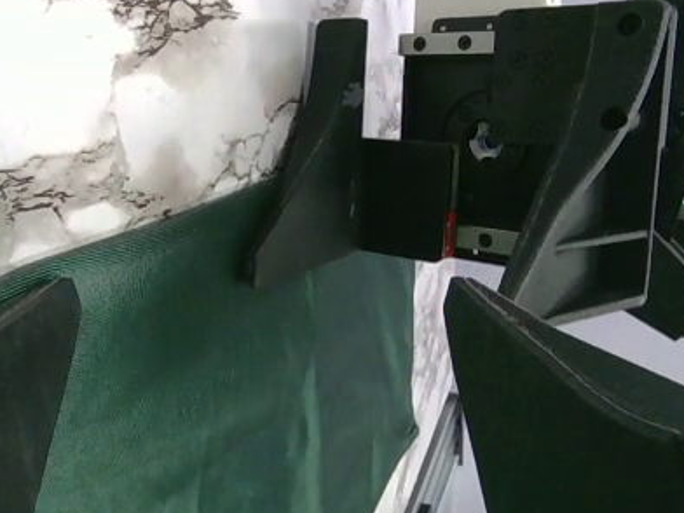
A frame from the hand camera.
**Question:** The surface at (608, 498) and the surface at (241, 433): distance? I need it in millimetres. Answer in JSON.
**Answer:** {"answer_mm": 189}

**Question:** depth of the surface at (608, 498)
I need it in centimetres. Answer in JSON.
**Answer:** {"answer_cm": 7.9}

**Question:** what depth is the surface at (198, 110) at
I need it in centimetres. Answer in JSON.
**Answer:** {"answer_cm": 20.4}

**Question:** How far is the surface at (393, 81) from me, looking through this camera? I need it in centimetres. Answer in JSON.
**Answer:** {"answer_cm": 44.5}

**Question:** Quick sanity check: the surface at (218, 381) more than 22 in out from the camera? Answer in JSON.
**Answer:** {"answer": false}

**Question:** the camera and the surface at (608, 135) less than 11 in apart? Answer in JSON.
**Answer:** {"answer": true}

